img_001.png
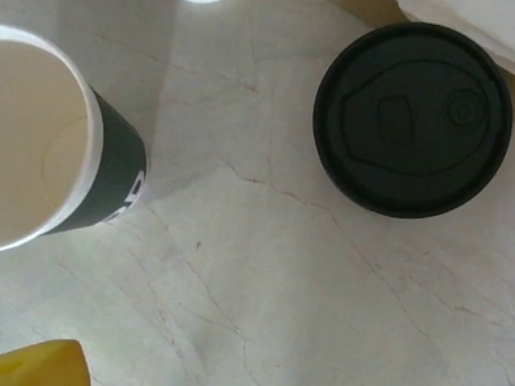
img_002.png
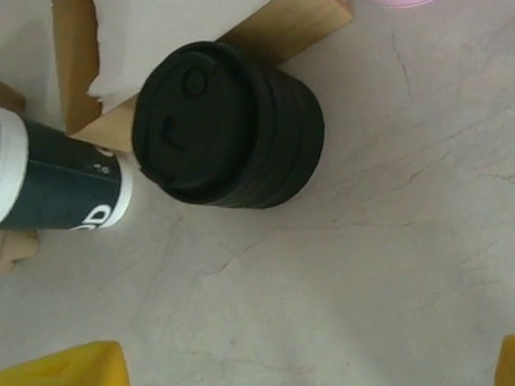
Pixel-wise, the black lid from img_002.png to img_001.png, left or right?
Right
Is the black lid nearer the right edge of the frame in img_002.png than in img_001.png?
No
